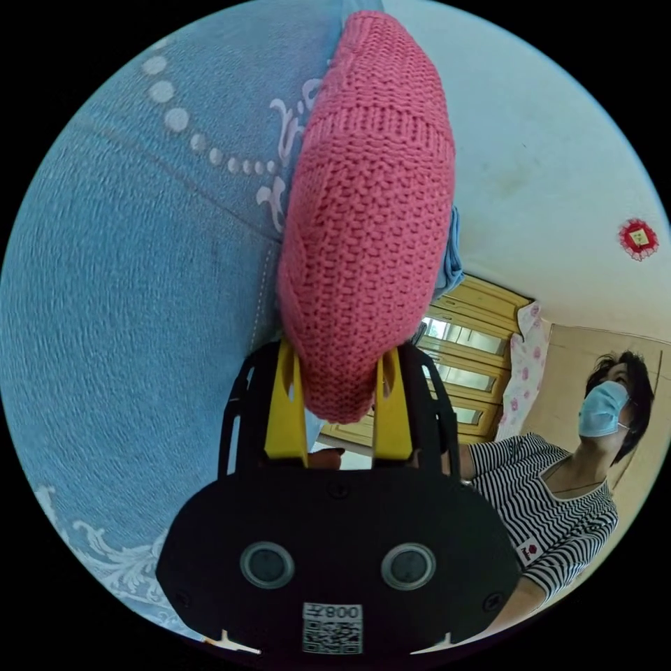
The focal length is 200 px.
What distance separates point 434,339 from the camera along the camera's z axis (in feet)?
6.537

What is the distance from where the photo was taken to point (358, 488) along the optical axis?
0.155ft

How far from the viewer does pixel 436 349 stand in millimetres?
1994

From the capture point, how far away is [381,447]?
0.213 ft

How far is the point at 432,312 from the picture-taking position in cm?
187.6

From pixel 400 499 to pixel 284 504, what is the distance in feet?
0.109

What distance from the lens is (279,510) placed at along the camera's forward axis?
4.1 cm

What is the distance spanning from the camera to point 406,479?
0.159 ft

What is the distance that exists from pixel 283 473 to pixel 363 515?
2.7 centimetres

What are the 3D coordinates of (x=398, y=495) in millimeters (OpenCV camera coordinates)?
(18, 45, 45)

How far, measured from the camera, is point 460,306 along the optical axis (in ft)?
6.035

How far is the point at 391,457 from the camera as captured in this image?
0.062 m

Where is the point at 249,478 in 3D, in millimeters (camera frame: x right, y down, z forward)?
(-27, 43, 49)

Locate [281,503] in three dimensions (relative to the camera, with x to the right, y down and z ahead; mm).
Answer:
(-16, 46, 43)
